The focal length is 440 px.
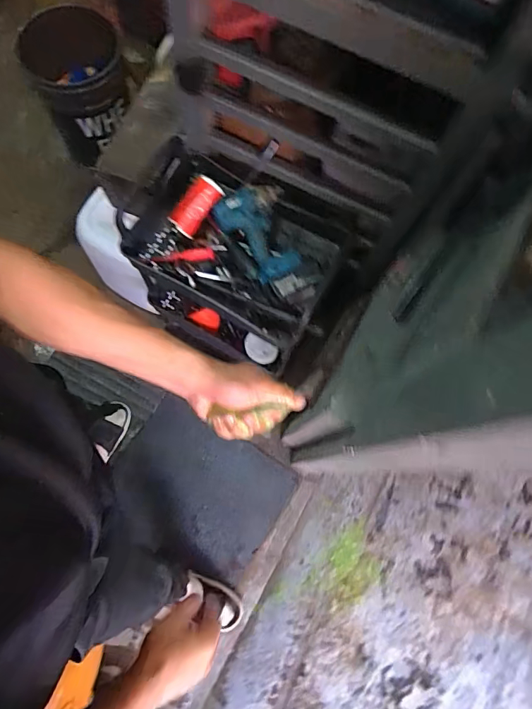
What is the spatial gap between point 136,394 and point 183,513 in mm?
391

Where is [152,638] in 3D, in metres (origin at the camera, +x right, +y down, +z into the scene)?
(-0.127, 0.315, 0.489)

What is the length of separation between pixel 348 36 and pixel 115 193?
675 millimetres

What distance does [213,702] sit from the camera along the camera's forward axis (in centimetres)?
119.3

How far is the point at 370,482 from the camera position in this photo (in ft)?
4.505

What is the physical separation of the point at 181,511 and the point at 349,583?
0.540 meters

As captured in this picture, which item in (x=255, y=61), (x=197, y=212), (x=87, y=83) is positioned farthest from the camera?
(x=87, y=83)

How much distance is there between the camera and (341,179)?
82.7 cm

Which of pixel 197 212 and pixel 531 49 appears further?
pixel 197 212

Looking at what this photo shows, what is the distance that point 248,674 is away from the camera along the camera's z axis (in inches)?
48.46

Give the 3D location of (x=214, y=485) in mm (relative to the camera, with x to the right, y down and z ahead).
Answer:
(-163, 406, 1369)

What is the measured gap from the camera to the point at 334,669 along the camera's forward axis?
1258 mm

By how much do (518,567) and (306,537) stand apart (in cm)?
63.2

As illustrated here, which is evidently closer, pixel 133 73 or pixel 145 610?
pixel 145 610

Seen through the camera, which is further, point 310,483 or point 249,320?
point 310,483

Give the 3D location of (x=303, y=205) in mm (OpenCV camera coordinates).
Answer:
(75, -308, 912)

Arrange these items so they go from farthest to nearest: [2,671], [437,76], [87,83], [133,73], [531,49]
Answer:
[133,73]
[87,83]
[437,76]
[531,49]
[2,671]

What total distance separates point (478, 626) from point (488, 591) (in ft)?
0.331

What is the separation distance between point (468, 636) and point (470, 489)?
0.407 m

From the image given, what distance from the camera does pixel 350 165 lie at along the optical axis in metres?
0.784

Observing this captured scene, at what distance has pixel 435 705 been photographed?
1.250 meters

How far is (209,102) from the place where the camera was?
79.6 cm

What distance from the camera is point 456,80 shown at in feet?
1.817
